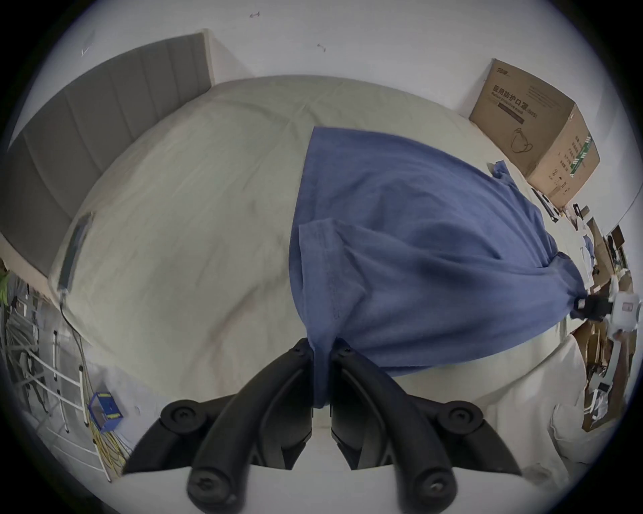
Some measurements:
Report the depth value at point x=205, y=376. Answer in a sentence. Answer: I'd estimate 11.4 centimetres.
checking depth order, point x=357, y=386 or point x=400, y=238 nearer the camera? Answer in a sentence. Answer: Point x=357, y=386 is closer to the camera.
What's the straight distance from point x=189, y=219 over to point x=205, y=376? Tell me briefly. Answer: Close to 17.0 centimetres.
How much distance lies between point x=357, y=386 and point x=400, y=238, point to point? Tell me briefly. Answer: Around 15.3 centimetres, point to point.
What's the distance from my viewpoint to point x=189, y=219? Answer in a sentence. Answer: I'd say 18.6 centimetres.
